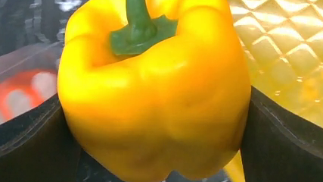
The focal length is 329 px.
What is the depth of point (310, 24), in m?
0.319
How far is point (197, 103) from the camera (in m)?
0.105
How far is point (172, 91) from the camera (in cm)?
10.1
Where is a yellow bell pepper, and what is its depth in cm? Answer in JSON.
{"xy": [154, 75], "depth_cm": 10.0}
